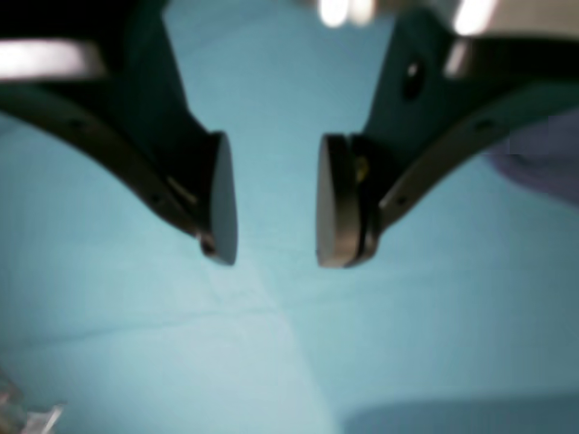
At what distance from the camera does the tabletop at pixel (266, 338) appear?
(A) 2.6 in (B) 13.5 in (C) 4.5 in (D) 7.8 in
B
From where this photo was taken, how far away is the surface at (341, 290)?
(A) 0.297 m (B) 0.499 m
A
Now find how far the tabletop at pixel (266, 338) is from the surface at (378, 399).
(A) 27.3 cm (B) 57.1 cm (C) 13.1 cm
C
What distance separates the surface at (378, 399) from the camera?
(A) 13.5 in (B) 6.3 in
A
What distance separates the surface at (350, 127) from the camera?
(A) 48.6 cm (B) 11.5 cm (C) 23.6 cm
C
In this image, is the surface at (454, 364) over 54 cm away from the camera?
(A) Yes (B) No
B
